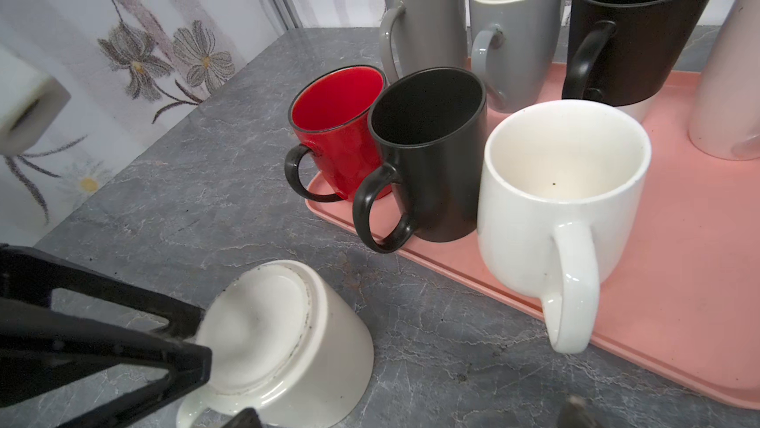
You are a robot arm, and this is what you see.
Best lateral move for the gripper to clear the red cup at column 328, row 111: right.
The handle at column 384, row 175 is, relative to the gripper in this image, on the left.
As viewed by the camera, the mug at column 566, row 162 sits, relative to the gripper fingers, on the right.
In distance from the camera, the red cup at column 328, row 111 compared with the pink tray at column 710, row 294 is farther.
